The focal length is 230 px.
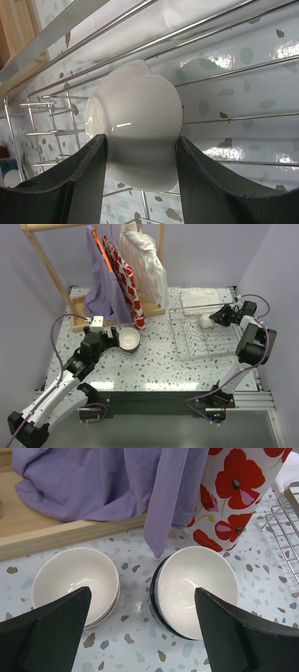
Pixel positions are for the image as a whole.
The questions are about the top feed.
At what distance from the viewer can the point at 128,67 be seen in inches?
6.46

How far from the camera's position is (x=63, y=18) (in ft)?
0.378

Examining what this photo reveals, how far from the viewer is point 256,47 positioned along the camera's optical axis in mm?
159

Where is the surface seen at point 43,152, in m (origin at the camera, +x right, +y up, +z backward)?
(-0.205, -0.079, -0.445)

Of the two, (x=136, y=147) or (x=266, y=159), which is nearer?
(x=136, y=147)

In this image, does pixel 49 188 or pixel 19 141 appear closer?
pixel 49 188

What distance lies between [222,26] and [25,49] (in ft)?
0.455

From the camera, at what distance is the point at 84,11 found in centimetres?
11.0

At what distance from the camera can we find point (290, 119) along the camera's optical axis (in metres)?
0.153

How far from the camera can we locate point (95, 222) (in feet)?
0.359

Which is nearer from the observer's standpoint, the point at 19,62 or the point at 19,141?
the point at 19,62

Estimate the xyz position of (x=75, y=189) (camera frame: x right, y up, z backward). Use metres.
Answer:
(-0.026, -0.027, -0.079)

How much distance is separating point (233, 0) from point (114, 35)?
0.115 meters

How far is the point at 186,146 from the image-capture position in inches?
4.73

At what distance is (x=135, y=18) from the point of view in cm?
20.0

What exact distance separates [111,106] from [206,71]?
88 mm

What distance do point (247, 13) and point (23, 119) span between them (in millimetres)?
485
